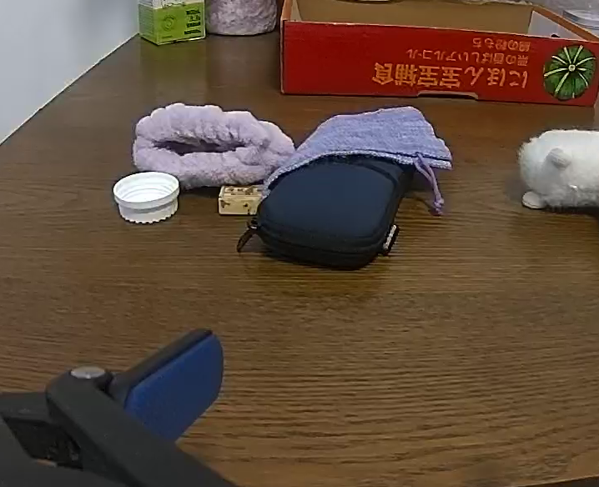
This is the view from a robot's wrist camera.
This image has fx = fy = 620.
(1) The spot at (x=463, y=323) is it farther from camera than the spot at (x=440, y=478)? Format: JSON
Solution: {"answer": true}
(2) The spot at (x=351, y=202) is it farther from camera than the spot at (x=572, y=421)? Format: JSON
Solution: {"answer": true}
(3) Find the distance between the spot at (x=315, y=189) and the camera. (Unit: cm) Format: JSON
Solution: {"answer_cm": 34.5}
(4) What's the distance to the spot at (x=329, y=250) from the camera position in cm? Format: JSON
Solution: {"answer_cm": 31.7}
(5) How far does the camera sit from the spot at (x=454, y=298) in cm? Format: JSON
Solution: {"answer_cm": 30.5}
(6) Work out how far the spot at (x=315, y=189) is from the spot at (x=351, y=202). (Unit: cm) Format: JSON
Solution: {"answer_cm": 2.2}
